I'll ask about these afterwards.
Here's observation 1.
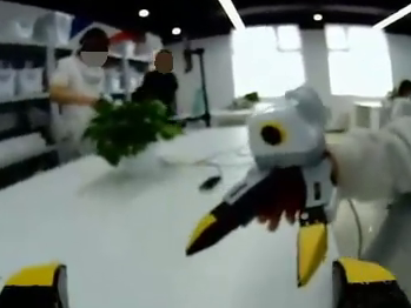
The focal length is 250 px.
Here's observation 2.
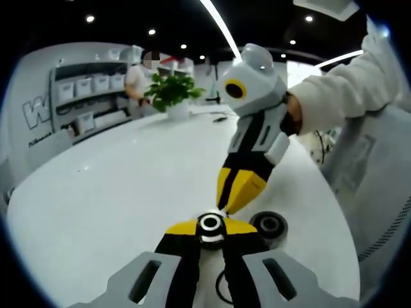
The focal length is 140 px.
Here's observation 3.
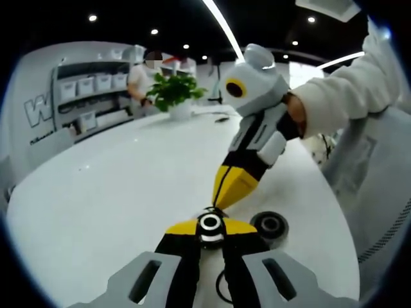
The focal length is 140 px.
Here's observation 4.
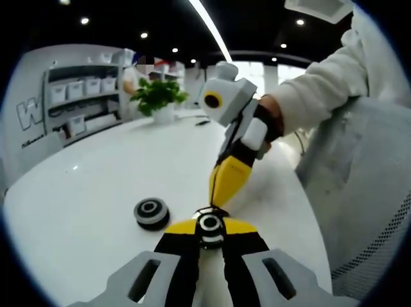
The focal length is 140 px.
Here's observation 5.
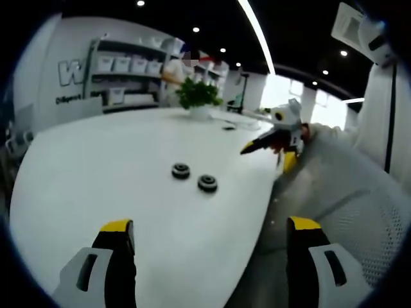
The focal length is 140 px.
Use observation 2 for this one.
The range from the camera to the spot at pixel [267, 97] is 0.13 m.
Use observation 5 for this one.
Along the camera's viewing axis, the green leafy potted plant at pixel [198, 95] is 0.86 m out.
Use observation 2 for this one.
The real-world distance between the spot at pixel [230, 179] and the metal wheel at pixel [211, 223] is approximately 0.05 m.
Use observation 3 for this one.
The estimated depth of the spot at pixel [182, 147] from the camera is 0.36 m.
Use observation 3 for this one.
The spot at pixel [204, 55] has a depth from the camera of 4.19 m.
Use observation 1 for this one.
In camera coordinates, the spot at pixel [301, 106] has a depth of 0.24 m.
